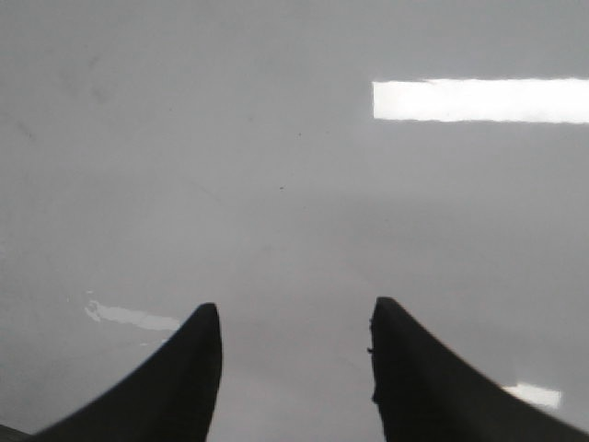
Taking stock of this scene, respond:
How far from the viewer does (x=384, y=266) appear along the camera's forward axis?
242mm

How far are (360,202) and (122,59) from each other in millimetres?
190

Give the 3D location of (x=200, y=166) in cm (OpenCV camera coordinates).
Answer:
(-6.1, -2.8, 27.9)

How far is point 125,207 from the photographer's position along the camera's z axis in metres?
0.288

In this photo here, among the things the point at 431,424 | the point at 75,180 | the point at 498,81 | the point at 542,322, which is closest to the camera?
the point at 431,424

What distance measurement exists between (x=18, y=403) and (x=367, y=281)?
0.232 meters

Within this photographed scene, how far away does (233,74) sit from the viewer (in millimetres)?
283

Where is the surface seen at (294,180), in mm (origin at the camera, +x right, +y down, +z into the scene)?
(-2, -18, 262)

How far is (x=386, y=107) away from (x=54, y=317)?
0.243m

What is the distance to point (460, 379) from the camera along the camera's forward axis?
0.078 meters

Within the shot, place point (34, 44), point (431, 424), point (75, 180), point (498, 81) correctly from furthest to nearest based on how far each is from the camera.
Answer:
1. point (34, 44)
2. point (75, 180)
3. point (498, 81)
4. point (431, 424)

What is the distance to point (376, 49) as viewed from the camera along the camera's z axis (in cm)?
26.0

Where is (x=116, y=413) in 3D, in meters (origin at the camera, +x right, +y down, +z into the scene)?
(-0.027, 0.030, 0.068)

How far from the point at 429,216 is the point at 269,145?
0.101 m

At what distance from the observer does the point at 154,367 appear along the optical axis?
0.271 ft

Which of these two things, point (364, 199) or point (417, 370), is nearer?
point (417, 370)

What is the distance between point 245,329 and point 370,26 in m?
0.189

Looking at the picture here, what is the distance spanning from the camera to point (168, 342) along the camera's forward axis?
92mm

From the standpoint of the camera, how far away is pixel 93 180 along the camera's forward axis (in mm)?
298

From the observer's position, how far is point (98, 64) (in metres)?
0.311

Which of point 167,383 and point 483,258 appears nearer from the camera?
point 167,383

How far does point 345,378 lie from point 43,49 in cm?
30.5

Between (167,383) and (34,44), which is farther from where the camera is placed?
(34,44)
